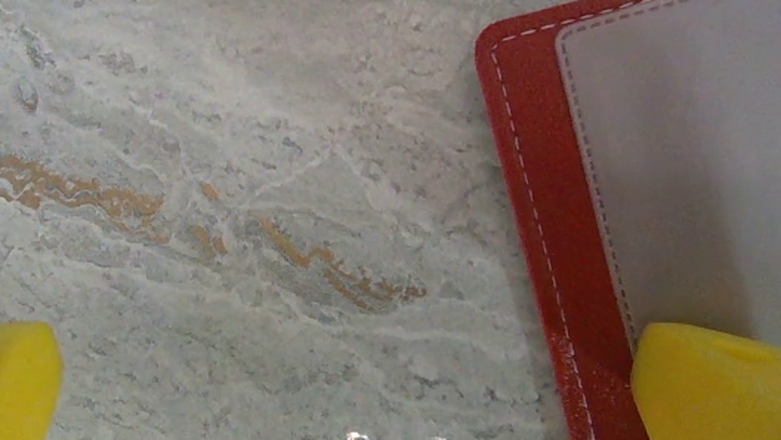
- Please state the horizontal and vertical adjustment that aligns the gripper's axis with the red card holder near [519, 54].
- Right by 3.0 cm, up by 4.1 cm.
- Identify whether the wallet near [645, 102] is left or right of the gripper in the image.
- Right.
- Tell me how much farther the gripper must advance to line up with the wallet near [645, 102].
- Approximately 2.1 cm.
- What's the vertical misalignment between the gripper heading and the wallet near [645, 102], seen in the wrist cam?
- Up by 3.5 cm.
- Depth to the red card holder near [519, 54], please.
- Approximately 10.0 cm.
